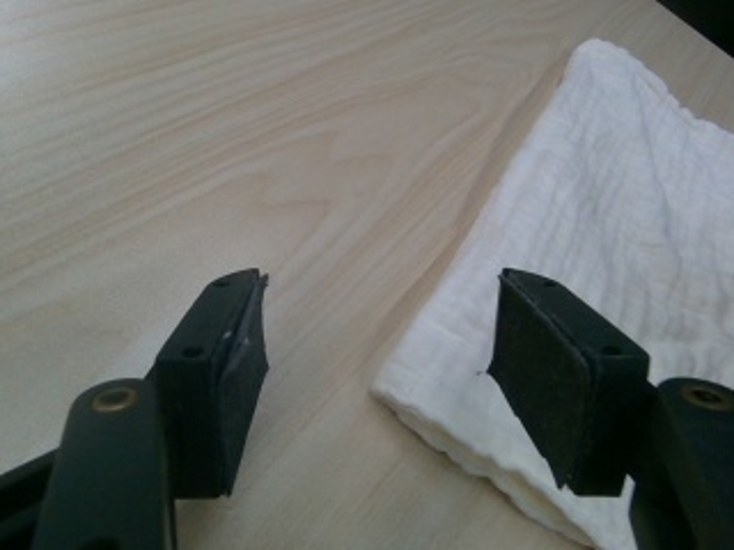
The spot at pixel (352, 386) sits 147 millimeters from the camera.
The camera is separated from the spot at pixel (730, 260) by 248 millimeters.
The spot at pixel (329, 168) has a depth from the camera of 188 millimeters.
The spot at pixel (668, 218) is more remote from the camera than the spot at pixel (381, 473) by 111 millimeters.
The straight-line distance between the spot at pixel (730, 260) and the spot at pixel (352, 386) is 208 millimeters.
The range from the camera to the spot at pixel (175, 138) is 167 millimeters.
